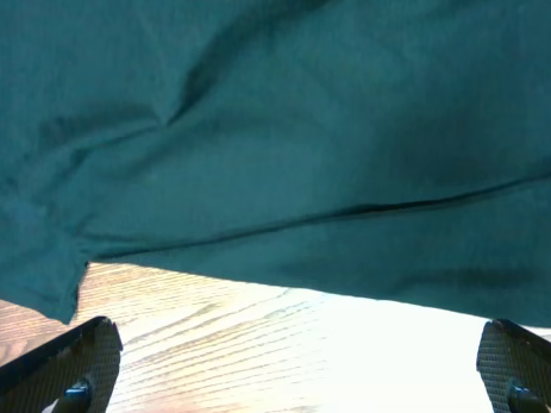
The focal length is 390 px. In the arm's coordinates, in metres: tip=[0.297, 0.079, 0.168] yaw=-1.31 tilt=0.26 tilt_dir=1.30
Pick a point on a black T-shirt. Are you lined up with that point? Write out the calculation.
Black T-shirt: at (395, 143)
Where the gripper would land: (360, 174)
Error right in the image ≈ 0.021 m
Error up in the image ≈ 0.022 m
Image right, in the arm's axes = (cos(yaw), sin(yaw)) = (cos(-1.31), sin(-1.31)) = (0.258, -0.966)
Image up, in the arm's axes = (-sin(yaw), cos(yaw)) = (0.966, 0.258)
Move = error right × image right + error up × image up = 0.021 × (0.258, -0.966) + 0.022 × (0.966, 0.258) = (0.027, -0.015) m
Goal = tip + move = (0.297, 0.079) + (0.027, -0.015) = (0.324, 0.064) m
Length of the move = √(0.027² + (-0.015)²) = 0.031 m
Lined up (within 0.02 m)? 0.031 ≥ 0.02, so no
